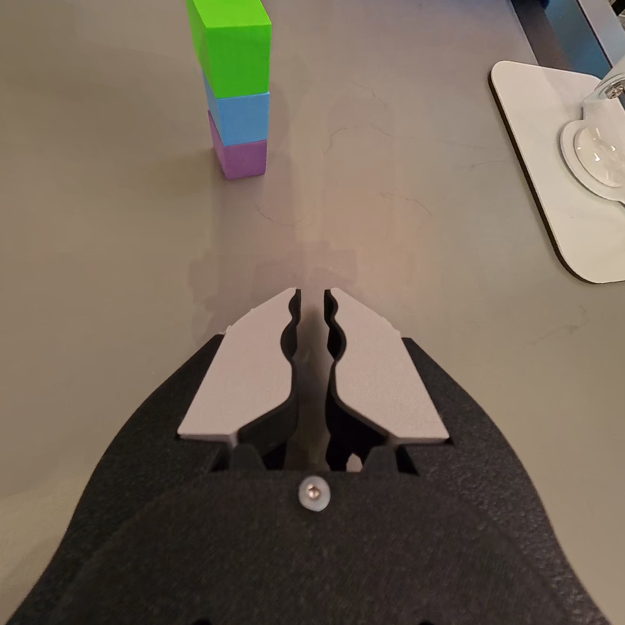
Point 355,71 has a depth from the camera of 21.1 cm.
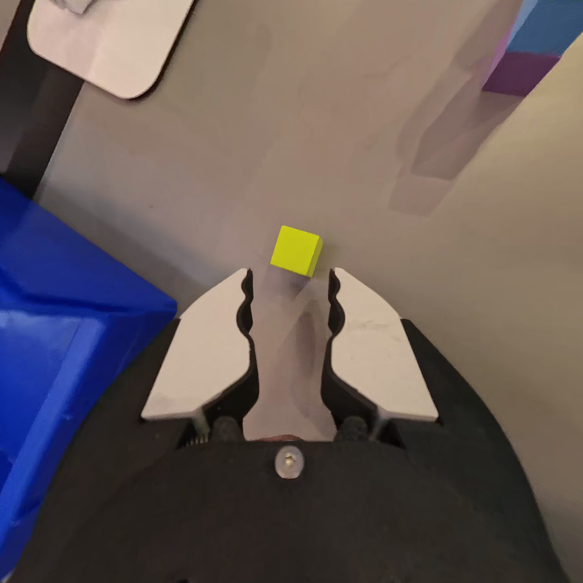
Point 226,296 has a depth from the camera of 10.3 cm.
